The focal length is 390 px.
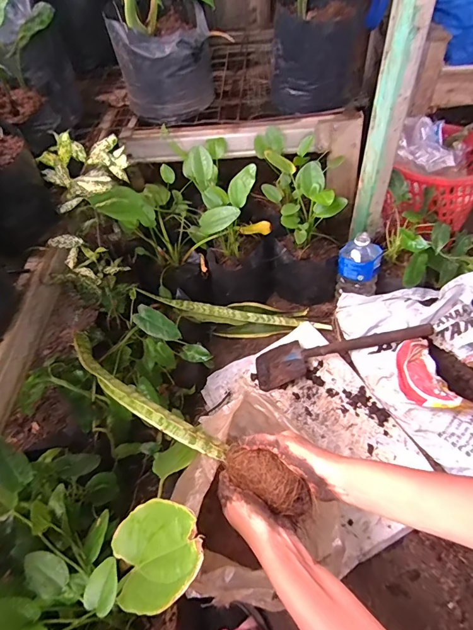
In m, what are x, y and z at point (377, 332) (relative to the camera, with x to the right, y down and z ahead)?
(0.316, 0.040, 0.867)

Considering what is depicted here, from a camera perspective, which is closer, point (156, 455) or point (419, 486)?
point (419, 486)

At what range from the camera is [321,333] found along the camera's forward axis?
3.084ft

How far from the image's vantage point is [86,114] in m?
1.081

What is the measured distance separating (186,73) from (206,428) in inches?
30.82

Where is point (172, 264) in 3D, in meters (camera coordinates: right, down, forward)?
(-0.162, -0.128, 0.976)

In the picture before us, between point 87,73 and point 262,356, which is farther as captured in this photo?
point 87,73

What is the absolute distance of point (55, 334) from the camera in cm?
106.3

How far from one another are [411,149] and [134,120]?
70.6 centimetres

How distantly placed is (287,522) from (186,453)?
0.679ft

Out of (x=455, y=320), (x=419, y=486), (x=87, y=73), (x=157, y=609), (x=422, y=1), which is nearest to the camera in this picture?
(x=157, y=609)

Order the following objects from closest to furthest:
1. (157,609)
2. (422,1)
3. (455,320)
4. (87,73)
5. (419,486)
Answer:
(157,609) → (419,486) → (422,1) → (455,320) → (87,73)

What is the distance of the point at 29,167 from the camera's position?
65.9 centimetres

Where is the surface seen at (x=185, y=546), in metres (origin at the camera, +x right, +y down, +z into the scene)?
(-0.045, 0.207, 0.345)

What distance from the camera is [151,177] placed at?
42.94 inches

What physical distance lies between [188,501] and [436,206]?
87.4 cm

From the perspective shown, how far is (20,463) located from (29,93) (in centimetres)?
70.0

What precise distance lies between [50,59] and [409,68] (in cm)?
73.9

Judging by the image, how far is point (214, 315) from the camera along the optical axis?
931 mm

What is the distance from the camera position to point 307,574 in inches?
14.67

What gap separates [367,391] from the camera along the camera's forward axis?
0.824 metres

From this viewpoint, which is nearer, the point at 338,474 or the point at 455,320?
the point at 338,474

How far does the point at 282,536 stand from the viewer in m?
0.400
